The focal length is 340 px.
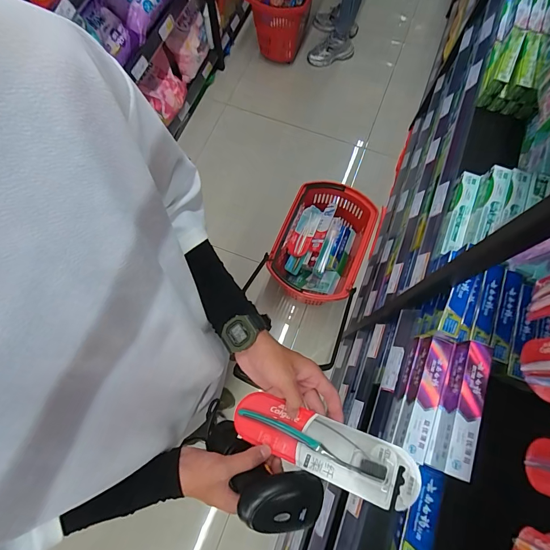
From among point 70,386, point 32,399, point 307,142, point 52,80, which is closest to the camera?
point 52,80

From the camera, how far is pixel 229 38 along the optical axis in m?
1.838

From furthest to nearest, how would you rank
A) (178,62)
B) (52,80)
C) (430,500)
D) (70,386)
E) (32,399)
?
1. (178,62)
2. (430,500)
3. (70,386)
4. (32,399)
5. (52,80)

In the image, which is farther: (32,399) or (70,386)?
(70,386)

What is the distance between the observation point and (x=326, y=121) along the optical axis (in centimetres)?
181.9

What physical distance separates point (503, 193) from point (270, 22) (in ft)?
4.766

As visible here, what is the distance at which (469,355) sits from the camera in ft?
1.854

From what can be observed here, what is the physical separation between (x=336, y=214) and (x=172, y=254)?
1160 mm

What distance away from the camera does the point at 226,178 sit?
6.700ft

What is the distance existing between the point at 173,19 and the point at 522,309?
1.573 m

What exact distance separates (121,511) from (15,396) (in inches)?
9.80

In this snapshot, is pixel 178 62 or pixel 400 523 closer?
pixel 400 523

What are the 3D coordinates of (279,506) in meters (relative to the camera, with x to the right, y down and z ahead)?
(0.005, 0.247, 0.360)

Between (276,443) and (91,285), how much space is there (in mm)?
291

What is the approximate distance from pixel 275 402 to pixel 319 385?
0.202ft

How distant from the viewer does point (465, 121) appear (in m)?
0.972

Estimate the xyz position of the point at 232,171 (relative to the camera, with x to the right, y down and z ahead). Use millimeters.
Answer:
(-256, -618, 2020)

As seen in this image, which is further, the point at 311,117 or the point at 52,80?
the point at 311,117

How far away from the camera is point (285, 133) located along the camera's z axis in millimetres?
1818

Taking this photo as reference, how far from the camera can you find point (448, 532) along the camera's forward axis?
0.710 meters

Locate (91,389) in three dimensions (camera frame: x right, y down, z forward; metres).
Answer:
(-0.150, 0.094, 0.277)

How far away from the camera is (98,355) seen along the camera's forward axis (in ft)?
0.879

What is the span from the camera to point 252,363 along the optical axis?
1.388ft
